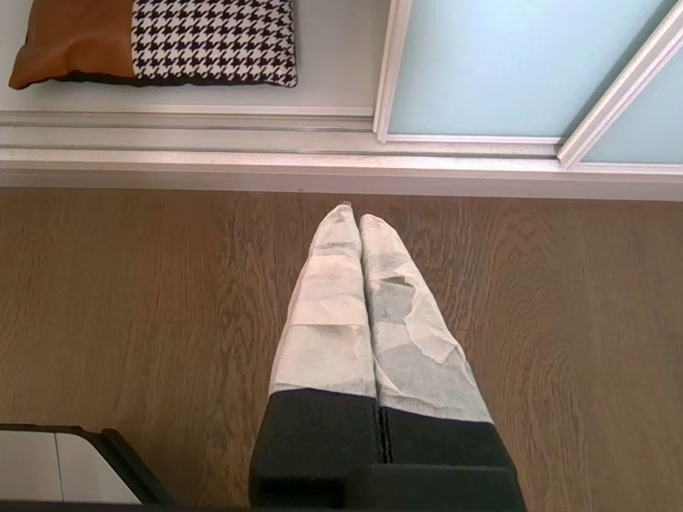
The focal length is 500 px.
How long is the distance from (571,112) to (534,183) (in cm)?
12.4

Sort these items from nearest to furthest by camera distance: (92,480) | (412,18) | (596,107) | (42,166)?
(92,480) < (412,18) < (596,107) < (42,166)

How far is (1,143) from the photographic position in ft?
2.384

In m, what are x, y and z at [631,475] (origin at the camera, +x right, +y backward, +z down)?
(0.387, -0.685, 0.295)

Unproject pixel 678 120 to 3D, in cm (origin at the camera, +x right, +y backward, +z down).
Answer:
(43.2, -65.7, -17.4)

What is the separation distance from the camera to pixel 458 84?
0.632 m

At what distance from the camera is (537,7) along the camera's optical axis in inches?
20.64

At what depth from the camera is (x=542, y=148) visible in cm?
74.9

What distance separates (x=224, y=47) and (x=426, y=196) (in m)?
0.378

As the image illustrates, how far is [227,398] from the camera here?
0.680 m

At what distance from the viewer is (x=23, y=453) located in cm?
41.4

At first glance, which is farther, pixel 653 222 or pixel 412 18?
pixel 653 222

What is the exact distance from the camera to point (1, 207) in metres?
0.760

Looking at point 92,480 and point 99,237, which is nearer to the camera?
point 92,480

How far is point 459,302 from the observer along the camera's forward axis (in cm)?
74.4

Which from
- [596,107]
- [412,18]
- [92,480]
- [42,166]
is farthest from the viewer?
[42,166]

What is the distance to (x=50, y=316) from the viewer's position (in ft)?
2.317

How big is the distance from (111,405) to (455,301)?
20.19 inches

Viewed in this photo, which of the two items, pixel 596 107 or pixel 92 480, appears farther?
pixel 596 107

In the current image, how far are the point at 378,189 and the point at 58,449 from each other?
0.557 metres

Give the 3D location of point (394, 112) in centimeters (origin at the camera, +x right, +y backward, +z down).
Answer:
(7.2, -68.7, -19.9)

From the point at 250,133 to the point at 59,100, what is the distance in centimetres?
31.3

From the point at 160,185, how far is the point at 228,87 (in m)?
0.189
